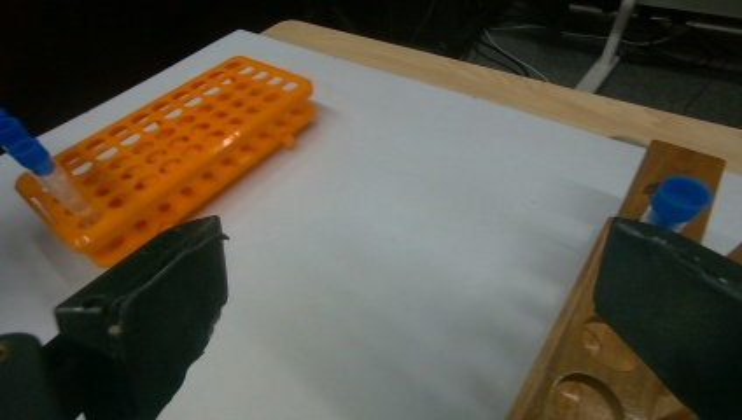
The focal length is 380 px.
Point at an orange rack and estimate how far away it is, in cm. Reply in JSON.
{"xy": [156, 163], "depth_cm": 30.9}
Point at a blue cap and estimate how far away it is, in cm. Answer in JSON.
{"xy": [681, 198], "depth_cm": 14.7}
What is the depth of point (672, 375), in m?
0.068
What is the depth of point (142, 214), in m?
0.286
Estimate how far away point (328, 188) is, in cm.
34.1
